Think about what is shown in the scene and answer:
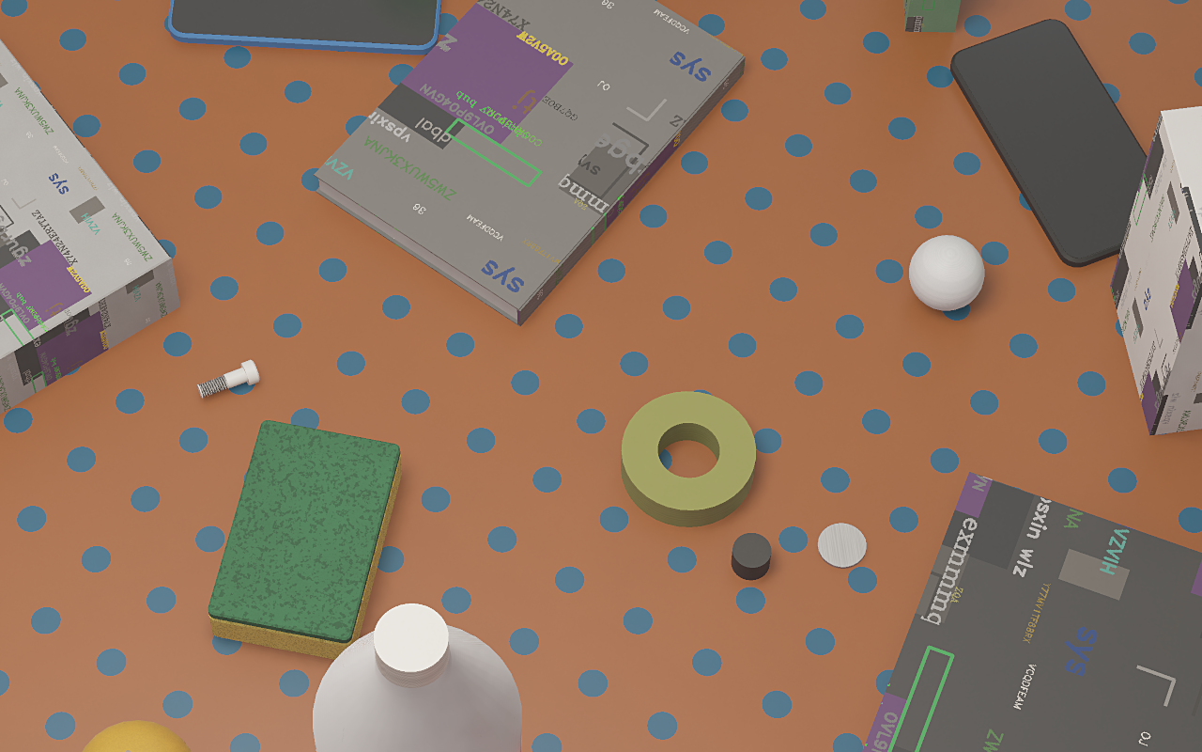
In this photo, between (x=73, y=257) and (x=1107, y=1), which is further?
(x=1107, y=1)

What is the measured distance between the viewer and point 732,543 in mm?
1699

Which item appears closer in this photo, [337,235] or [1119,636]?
[1119,636]

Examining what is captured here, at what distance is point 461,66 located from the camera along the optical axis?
181.9cm

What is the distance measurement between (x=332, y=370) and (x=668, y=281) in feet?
0.608

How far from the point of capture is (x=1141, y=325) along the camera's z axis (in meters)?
1.721

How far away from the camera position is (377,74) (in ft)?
6.026

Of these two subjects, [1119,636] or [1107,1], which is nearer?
[1119,636]

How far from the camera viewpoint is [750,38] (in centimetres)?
185.3

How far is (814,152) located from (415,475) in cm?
29.2

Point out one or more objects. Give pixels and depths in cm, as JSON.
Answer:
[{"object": "book", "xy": [528, 138], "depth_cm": 179.7}, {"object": "ball", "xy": [947, 273], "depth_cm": 173.7}]

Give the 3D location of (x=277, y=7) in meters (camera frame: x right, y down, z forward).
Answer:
(-0.180, -0.205, 1.848)

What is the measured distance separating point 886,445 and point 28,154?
18.67 inches

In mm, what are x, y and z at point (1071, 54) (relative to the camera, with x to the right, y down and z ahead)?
(260, -178, 1841)

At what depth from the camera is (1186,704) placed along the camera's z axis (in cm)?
164.7

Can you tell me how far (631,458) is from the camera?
1700 millimetres

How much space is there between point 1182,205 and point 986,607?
22.6 cm

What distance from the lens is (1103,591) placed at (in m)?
1.677
